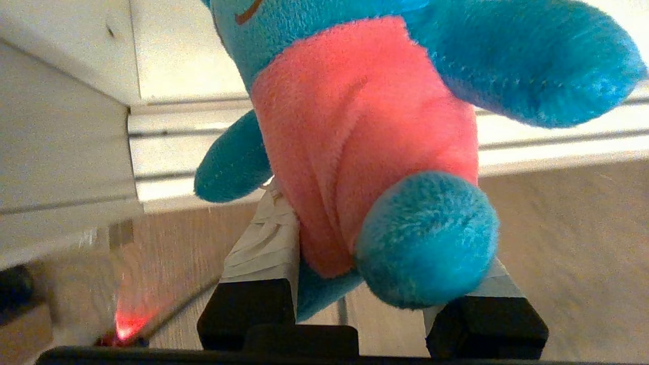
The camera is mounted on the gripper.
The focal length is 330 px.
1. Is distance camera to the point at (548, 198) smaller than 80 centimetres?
Yes
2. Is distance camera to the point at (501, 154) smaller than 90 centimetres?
Yes
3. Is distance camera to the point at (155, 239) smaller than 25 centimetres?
No
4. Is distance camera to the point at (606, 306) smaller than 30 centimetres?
No
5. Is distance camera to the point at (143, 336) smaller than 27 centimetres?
No
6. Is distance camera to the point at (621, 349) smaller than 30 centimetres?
No
